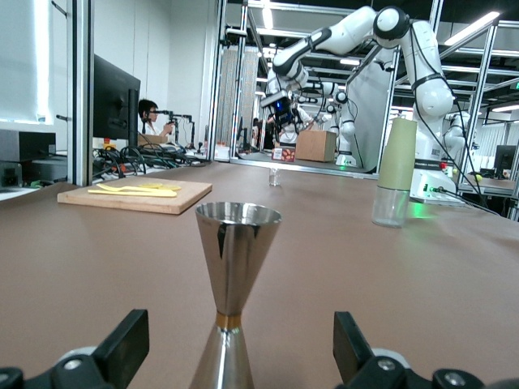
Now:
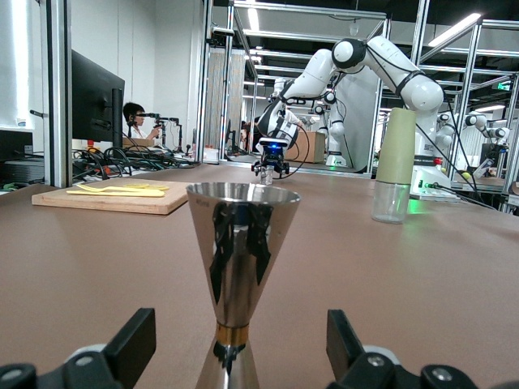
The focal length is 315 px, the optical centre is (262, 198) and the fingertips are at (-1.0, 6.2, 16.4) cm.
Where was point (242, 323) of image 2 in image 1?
[235, 312]
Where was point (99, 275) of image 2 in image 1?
[119, 269]
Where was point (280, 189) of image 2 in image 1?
[269, 208]
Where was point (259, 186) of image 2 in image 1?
[252, 205]
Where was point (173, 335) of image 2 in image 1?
[182, 323]
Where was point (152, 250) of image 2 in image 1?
[165, 247]
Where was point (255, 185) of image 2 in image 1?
[248, 205]
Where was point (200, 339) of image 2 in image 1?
[205, 325]
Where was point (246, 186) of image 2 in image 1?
[241, 205]
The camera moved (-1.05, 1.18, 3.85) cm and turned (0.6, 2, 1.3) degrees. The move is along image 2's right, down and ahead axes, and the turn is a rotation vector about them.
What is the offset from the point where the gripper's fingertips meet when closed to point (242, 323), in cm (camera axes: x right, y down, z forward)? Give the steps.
Same point in image 1: (235, 312)
Lens distortion: small
Corrected for the turn = (235, 312) rotated by (-0.6, -2, -1.3) degrees = (226, 317)
Disparity in x = 226 - 242 = -16 px
Pixels from centre = 226 - 262 = -36 px
Depth = (focal length × move right - pixels from centre × move ahead) / disparity = (315 × (-1.05) - (-36) × 3.85) / (-16) = (-330.75 - (-138.6)) / (-16) = -192.15 / (-16) = 12.0 cm
Right of the camera = (x - centre x) × depth / focal length = (242 - 262) × 12.0 / 315 = -0.8 cm
Down from the camera = (y - centre y) × depth / focal length = (323 - 198) × 12.0 / 315 = 4.8 cm
From the fingertips = (right, down, depth) - fingertips = (-0.8, 4.8, 12.0) - (-1.0, 6.2, 16.4) = (0.2, -1.4, -4.4) cm
Between the fingers? no
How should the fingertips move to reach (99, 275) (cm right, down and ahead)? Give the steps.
Same point in image 1: (119, 269)
Lens distortion: small
Corrected for the turn = (119, 269) rotated by (-0.6, -2, -1.3) degrees = (107, 277)
Disparity in x = 107 - 99 = 8 px, too small to triangulate
Depth ≈ 29.6 cm
Right of the camera ≈ -15.5 cm
Down from the camera ≈ 7.3 cm
From the fingertips = (right, down, depth) - fingertips = (-15.5, 7.3, 29.6) - (-1.0, 6.2, 16.4) = (-14.5, 1.1, 13.2) cm
Between the fingers? no
